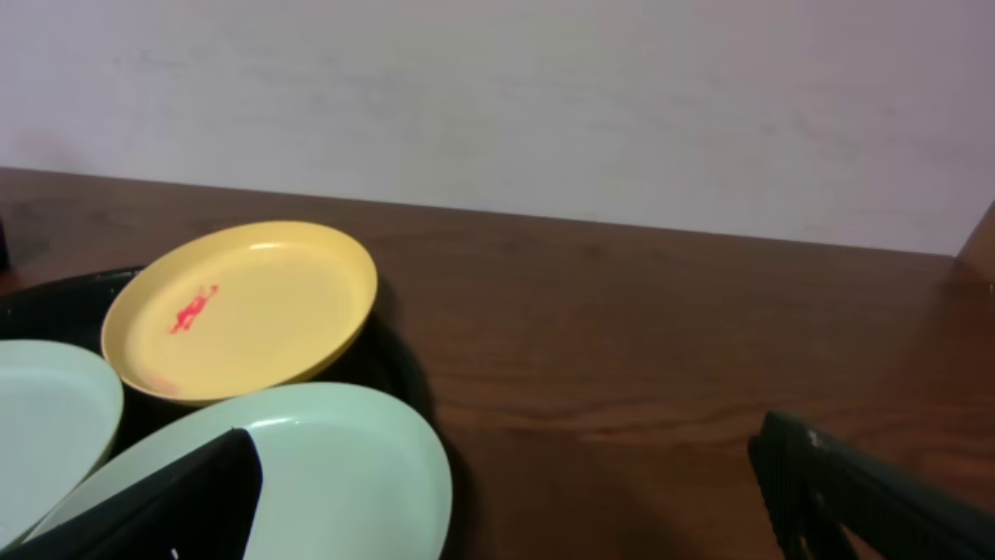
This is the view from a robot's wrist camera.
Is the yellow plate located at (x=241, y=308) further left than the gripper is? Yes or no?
yes
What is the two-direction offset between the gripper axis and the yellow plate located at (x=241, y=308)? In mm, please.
189 mm left, 105 mm down
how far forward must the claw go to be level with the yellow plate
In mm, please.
257 mm
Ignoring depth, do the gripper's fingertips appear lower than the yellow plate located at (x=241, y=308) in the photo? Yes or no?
yes
